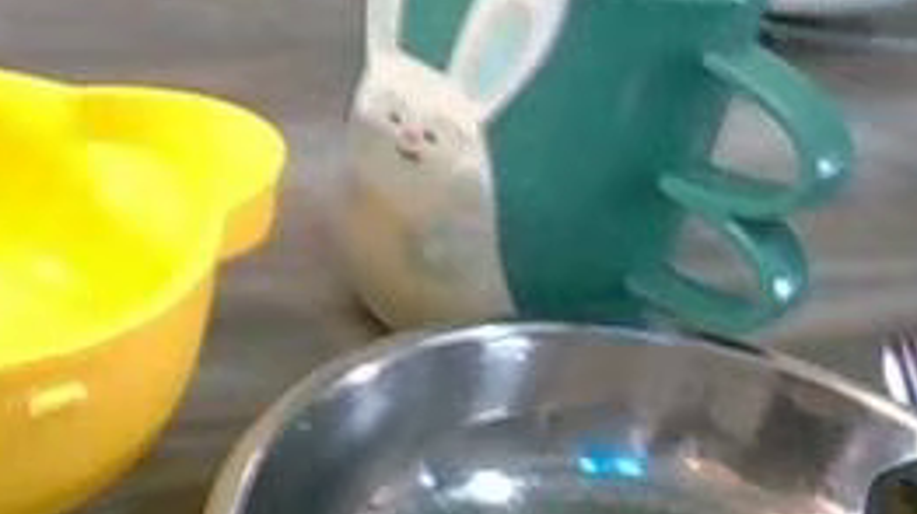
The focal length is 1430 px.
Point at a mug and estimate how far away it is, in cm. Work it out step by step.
Pixel: (565, 19)
Endpoints: (359, 91), (838, 106)
Size in pixels = √((838 - 359)² + (106 - 91)²) = 479 px
Actual size ≈ 9.3 cm
Depth = focal length × actual size / size in pixels = 1430 × 9.3 / 479 = 27.8 cm
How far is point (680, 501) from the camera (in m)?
0.274
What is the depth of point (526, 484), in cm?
27.1
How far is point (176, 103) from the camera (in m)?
0.278
